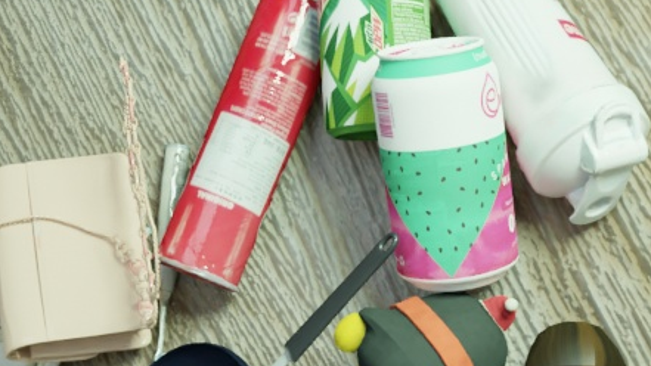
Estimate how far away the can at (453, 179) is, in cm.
94.9
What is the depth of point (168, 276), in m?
1.08
